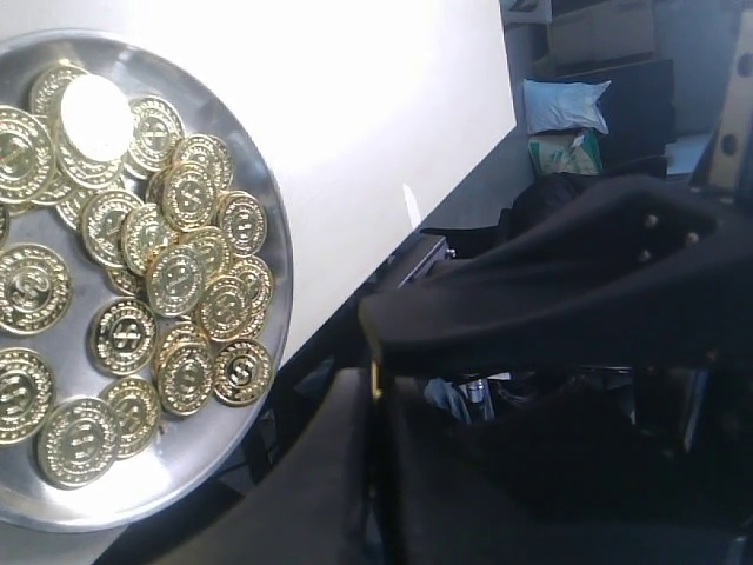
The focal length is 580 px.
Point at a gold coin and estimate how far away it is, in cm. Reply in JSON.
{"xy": [241, 364], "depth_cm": 31.0}
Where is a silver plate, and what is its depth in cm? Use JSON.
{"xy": [142, 483], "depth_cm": 25.2}
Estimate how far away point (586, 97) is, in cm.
323.9
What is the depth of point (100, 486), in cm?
23.8
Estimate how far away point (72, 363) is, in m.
0.236
